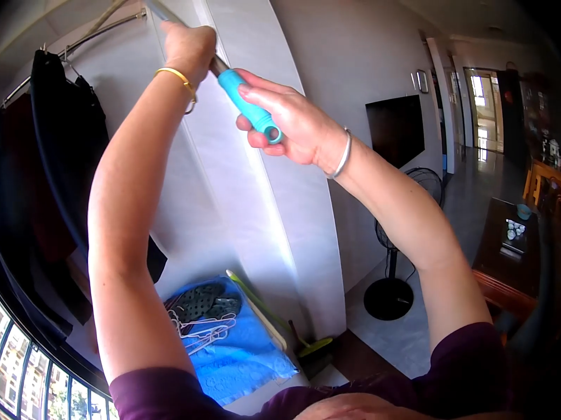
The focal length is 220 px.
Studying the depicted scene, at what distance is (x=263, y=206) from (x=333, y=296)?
0.66 metres

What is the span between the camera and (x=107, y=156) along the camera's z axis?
0.15 metres

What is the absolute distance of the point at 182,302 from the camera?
2.521ft

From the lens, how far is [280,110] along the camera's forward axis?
0.657 feet

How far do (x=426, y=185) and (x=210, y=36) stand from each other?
1.13 m

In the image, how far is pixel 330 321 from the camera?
3.795ft

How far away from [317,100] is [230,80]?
94.4 centimetres

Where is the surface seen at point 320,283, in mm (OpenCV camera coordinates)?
(204, 366, 1026)

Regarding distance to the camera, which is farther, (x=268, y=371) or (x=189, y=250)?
(x=189, y=250)

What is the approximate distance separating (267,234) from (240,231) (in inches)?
4.66

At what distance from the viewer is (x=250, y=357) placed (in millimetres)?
563

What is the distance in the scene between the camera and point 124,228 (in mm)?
151

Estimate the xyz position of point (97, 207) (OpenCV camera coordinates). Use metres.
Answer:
(-0.162, -0.003, 0.142)

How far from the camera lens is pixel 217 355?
22.88 inches

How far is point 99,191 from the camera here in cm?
14.4

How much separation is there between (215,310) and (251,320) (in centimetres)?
16.1

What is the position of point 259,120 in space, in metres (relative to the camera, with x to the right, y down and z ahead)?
(-0.022, -0.099, 0.225)

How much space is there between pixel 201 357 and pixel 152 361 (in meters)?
0.59

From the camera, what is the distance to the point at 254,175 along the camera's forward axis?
0.80 metres
